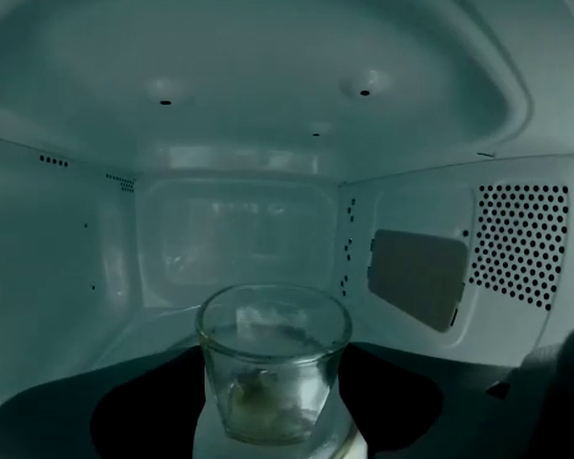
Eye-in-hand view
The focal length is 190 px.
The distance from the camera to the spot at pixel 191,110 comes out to 12 cm.
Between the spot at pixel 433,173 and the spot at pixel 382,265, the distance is 10 cm.
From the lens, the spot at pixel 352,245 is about 25 cm away.
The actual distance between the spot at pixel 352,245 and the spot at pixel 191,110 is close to 23 cm.
